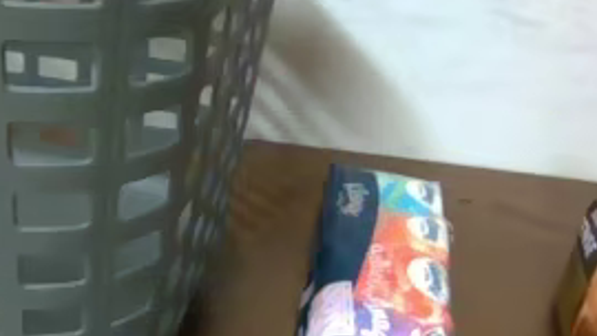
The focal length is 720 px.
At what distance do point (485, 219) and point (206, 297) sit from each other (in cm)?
23.9

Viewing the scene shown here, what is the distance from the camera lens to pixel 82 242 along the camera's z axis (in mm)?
213

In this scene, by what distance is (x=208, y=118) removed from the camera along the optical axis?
0.814 feet

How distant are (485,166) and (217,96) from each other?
17.23 inches

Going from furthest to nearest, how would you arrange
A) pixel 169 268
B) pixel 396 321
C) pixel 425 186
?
pixel 425 186 → pixel 396 321 → pixel 169 268

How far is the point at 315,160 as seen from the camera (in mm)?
619

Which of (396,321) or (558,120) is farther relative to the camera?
(558,120)

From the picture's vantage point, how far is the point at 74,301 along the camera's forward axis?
0.225m

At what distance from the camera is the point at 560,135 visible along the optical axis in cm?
63.5

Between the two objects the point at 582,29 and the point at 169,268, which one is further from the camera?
the point at 582,29

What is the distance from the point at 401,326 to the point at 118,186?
15.9 cm

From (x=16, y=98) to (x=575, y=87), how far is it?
528mm

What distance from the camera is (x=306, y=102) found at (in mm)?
630

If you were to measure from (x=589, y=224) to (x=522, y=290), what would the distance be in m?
0.085

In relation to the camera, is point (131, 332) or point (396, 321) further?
point (396, 321)

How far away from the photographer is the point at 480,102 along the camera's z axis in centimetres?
62.6

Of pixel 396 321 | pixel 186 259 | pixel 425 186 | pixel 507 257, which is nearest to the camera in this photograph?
pixel 186 259

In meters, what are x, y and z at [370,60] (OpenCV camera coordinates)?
(0.057, -0.088, 0.613)

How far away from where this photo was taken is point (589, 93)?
24.39 inches

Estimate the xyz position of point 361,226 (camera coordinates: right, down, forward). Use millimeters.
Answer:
(33, 32, 397)

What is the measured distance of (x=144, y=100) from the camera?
7.79 inches

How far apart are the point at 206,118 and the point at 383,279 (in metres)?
0.146

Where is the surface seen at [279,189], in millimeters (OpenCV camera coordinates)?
(-16, 17, 559)
